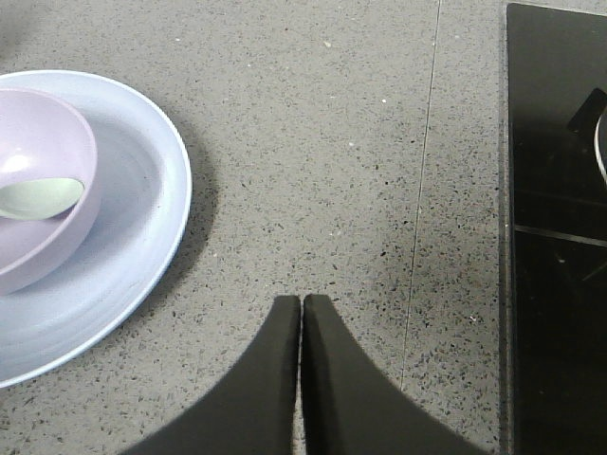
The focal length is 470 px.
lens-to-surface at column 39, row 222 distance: 30 cm.
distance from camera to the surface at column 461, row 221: 32 cm.
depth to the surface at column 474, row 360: 27 cm.
